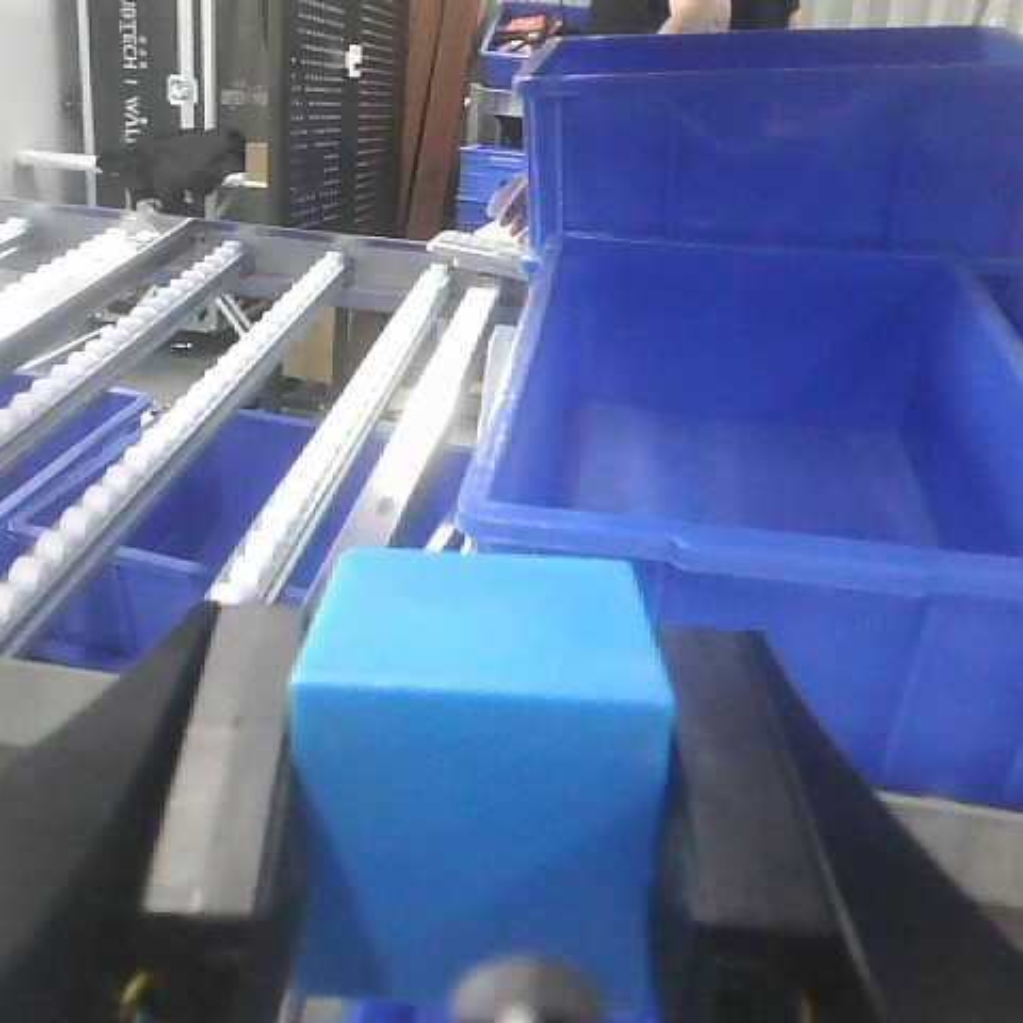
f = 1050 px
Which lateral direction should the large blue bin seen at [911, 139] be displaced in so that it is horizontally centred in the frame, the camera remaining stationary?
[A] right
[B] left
[B] left
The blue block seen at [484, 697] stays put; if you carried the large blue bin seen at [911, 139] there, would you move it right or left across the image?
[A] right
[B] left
[B] left
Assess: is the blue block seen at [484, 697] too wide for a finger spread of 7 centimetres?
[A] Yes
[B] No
[B] No
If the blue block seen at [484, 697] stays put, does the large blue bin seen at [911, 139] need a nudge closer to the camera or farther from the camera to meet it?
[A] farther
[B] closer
[B] closer
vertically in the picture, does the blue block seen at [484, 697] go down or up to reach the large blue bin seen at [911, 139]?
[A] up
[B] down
[A] up
